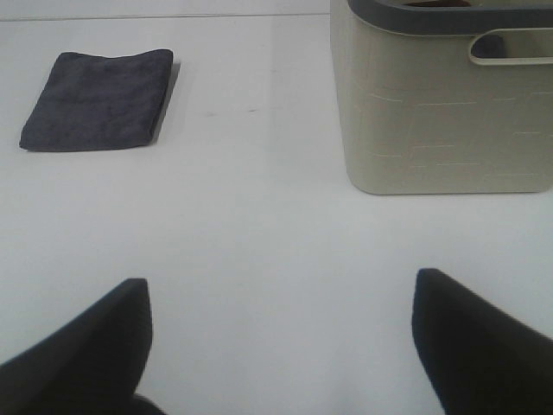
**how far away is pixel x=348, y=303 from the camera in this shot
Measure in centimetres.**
36.7 centimetres

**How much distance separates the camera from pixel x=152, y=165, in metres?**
0.477 metres

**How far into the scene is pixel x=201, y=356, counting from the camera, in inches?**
13.5 inches

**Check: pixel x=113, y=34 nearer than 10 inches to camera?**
no

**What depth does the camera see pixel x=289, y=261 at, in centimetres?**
39.5 centimetres

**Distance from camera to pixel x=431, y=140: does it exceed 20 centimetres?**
yes

